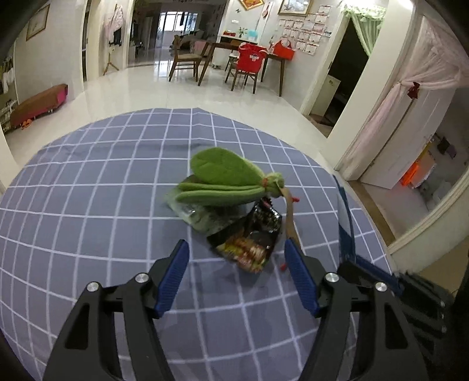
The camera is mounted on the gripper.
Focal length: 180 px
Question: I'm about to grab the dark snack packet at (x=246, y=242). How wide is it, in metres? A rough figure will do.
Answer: The dark snack packet at (x=246, y=242): about 0.05 m.

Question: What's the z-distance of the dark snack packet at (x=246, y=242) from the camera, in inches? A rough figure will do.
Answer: Roughly 5 in from the viewpoint.

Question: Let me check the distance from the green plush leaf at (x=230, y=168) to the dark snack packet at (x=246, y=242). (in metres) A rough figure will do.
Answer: Somewhere around 0.06 m.

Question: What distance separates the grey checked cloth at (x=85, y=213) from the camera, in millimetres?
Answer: 117 mm from the camera.

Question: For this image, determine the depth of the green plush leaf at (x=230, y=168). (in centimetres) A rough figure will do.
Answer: It's about 14 cm away.

